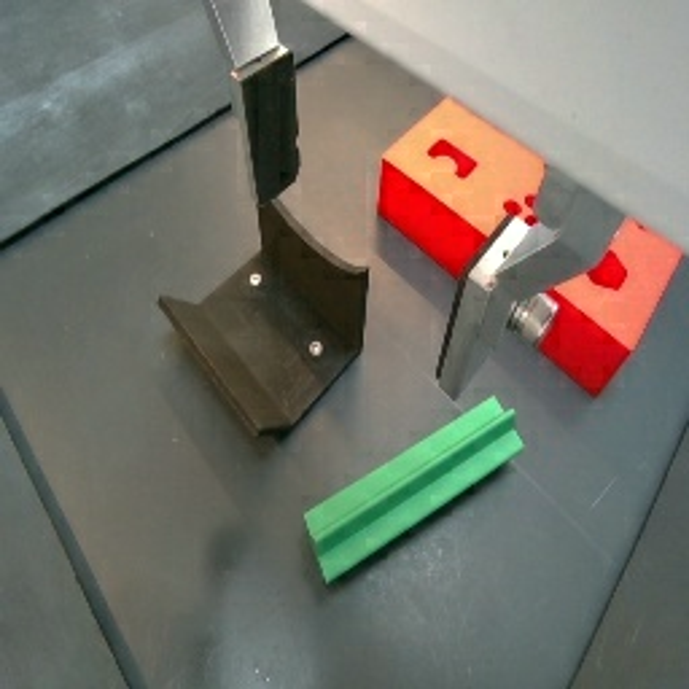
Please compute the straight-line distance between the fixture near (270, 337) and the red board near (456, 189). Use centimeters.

They're about 18.4 centimeters apart.

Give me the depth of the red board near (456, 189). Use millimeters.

Its depth is about 359 millimeters.

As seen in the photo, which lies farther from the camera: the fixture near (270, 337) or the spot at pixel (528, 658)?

Farther: the fixture near (270, 337)

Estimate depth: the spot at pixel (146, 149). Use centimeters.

44.1 centimeters.

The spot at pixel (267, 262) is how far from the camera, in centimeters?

About 37.6 centimeters from the camera.

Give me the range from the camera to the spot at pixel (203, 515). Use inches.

Depth: 11.1 inches.

